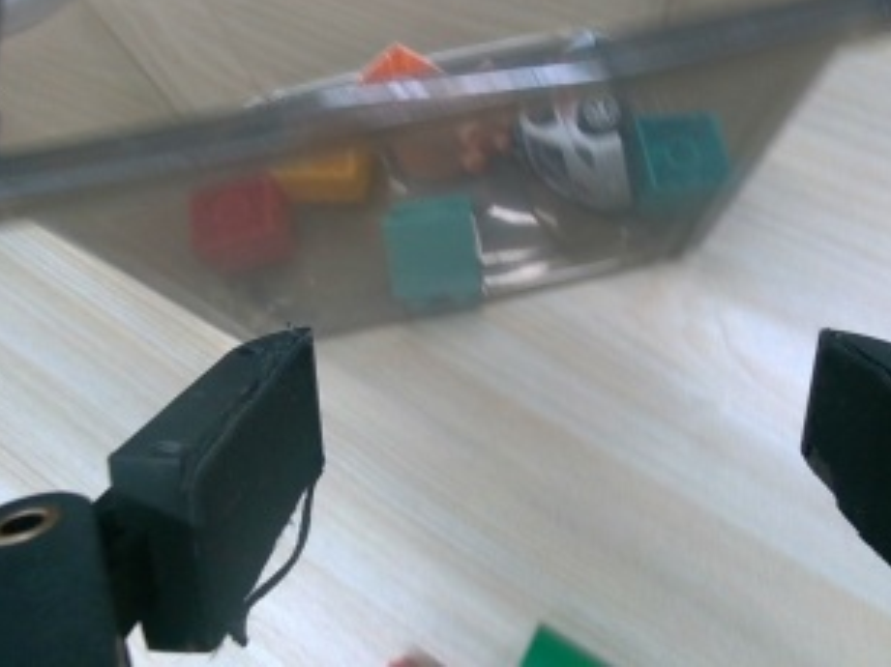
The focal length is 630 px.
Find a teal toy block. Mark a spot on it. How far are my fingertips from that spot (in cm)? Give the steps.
Where the fingertips would meet: at (556, 355), depth ~ 11.2 cm
Teal toy block: at (428, 227), depth ~ 17.5 cm
Ahead = object depth - fingertip depth = 17.5 - 11.2 = 6.3 cm
Right of the fingertips ~ -3.1 cm
Down from the fingertips ~ -3.2 cm
Total distance = sqrt(ahead**2 + right**2 + down**2) = sqrt(6.3**2 + (-3.1)**2 + (-3.2)**2) = 7.7 cm
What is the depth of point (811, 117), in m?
0.27
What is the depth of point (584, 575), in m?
0.20
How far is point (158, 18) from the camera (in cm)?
30.1
